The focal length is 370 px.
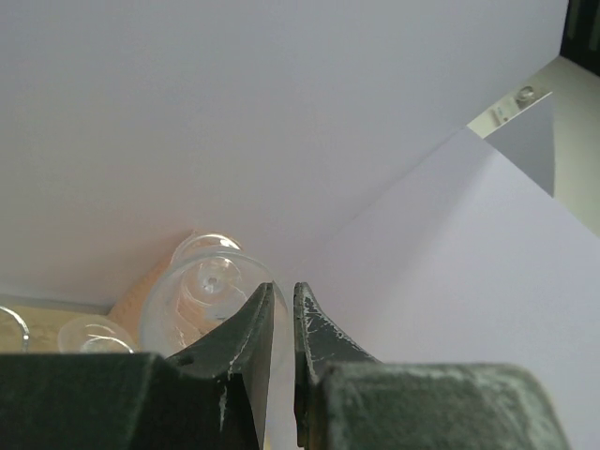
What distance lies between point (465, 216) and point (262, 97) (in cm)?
58.6

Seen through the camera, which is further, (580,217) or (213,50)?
(580,217)

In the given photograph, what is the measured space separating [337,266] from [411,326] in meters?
0.26

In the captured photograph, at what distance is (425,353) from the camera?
34.41 inches

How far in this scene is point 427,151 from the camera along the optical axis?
3.260ft

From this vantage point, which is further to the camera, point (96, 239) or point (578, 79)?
point (578, 79)

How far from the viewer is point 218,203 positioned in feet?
2.53

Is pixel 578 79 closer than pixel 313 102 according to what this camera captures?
No

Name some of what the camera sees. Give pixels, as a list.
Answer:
- glass (202, 298)

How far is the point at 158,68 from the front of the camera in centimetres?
52.2

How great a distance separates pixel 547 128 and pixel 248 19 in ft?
3.63

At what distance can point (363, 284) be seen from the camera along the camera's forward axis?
1.00 m

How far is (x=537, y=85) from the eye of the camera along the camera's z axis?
2.17m

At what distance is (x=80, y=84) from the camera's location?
0.49 meters

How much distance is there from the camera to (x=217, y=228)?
0.83 m

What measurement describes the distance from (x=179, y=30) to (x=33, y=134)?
0.25 m

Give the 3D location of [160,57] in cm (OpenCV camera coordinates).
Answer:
(-20.4, -24.1, 51.1)

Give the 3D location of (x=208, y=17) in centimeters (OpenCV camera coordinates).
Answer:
(-13.4, -29.3, 50.2)
